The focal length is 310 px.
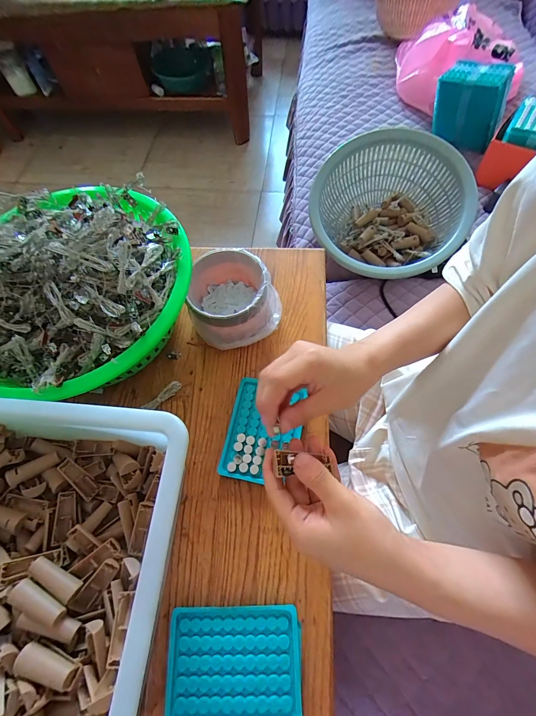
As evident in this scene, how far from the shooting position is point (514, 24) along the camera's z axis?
1.003 metres

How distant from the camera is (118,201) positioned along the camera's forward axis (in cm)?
44.4

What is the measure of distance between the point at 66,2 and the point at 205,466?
5.643 feet

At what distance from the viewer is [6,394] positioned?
1.096ft

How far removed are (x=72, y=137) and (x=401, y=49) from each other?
54.05 inches

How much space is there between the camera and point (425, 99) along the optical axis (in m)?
0.801

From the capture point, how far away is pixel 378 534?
21.4 cm

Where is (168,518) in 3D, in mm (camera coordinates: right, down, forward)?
(-89, 143, 281)

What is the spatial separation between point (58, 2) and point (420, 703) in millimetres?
2073

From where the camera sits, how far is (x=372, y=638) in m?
0.403

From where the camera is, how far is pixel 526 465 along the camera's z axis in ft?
0.726

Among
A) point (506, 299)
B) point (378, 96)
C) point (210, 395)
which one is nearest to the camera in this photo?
point (506, 299)

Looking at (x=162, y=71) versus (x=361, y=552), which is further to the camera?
(x=162, y=71)

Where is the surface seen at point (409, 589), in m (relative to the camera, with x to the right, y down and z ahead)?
(0.094, 0.154, 0.209)

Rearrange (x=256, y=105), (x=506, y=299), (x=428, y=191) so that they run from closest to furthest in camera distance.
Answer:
(x=506, y=299), (x=428, y=191), (x=256, y=105)

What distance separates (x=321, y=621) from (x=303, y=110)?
1.139 m

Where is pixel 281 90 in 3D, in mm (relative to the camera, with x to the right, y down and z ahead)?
(72, -1461, 1717)

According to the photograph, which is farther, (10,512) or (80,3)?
(80,3)

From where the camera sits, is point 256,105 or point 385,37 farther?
point 256,105

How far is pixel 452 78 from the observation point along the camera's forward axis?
2.180 feet

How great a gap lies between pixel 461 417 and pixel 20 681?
43.7 centimetres

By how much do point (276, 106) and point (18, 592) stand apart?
6.806ft

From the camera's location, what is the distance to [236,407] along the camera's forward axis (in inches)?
16.95
